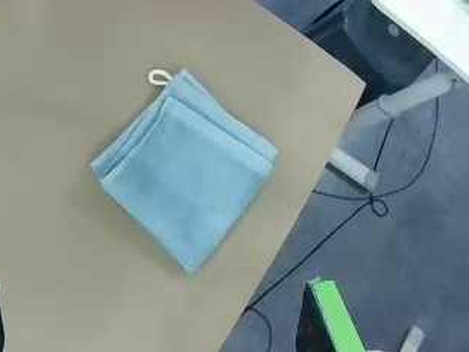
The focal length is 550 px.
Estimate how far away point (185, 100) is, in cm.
68.4
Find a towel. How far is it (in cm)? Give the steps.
Location: (185, 167)
Opposite edges: (136, 118), (239, 217)
Size in the image = √((239 - 136)² + (217 - 118)²) = 143 px
Physical size ≈ 17.3 cm
Distance from the camera = focal length × physical size / size in the image = 550 × 17.3 / 143 = 66.5 cm
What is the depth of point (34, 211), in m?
0.642
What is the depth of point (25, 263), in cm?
62.9
